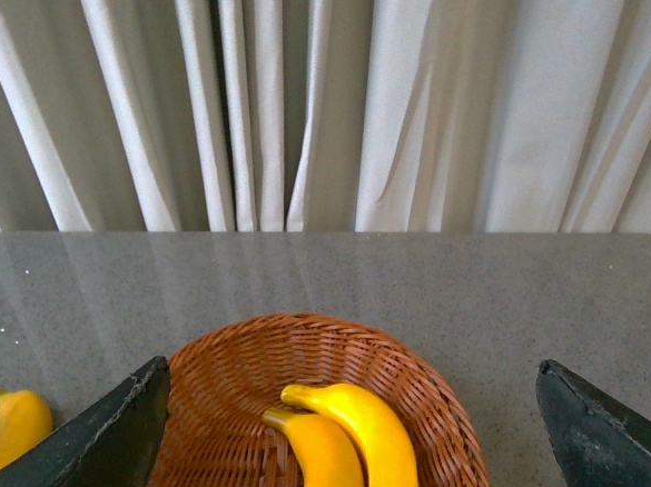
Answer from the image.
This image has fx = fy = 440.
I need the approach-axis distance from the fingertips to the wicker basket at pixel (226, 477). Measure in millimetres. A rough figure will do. 123 millimetres
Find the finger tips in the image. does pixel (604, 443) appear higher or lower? lower
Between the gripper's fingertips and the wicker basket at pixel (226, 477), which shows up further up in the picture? the gripper's fingertips
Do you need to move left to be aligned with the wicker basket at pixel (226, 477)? yes
